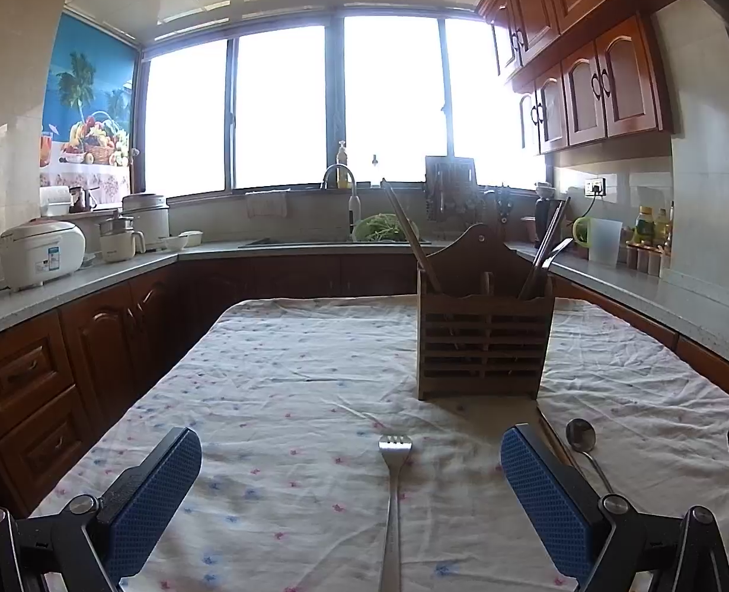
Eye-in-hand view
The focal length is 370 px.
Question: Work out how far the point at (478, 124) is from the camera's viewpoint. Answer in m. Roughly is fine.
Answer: Approximately 1.99 meters.

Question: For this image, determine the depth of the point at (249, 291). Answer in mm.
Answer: Approximately 1466 millimeters.

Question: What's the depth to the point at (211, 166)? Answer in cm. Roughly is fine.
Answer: Approximately 207 centimeters.

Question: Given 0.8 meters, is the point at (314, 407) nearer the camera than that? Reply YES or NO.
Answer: YES.

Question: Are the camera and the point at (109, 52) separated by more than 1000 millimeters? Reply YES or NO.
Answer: YES.

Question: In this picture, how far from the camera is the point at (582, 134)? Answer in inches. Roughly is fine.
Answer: Approximately 47 inches.

